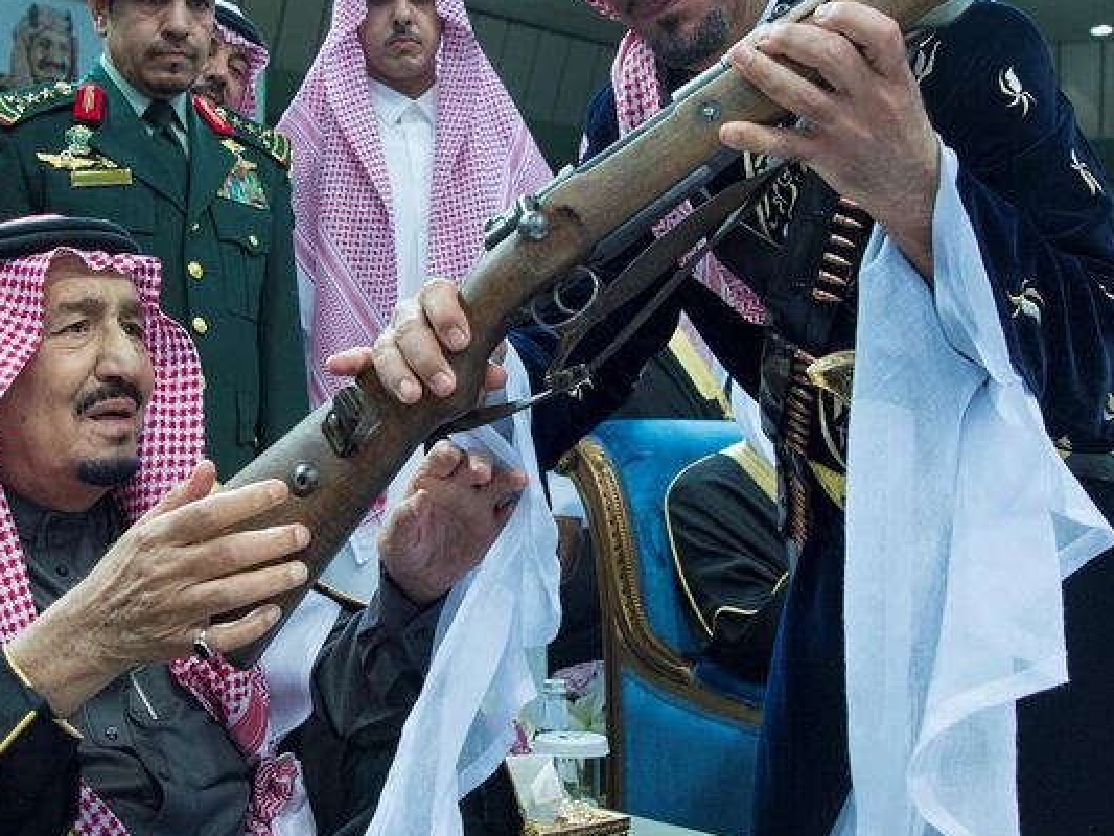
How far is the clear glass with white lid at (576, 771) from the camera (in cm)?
217.0
